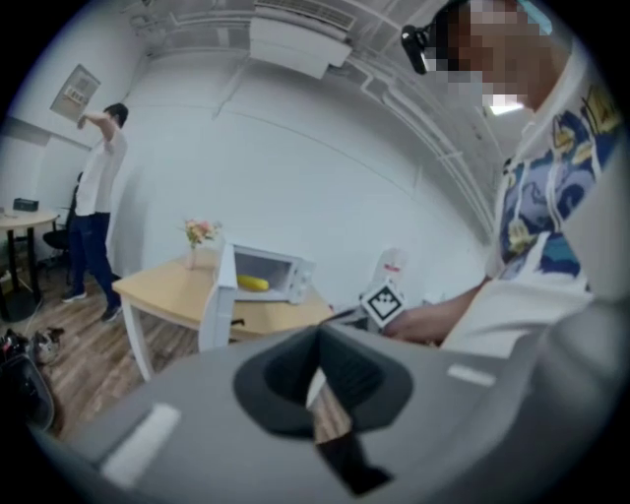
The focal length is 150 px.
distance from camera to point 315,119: 1.34 meters
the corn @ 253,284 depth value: 0.65 meters
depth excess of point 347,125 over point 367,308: 1.19 meters
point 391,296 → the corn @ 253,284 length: 0.58 meters
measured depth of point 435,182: 2.06 meters
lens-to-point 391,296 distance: 0.26 meters
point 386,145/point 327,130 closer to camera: Point 327,130
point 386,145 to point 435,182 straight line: 1.23 meters
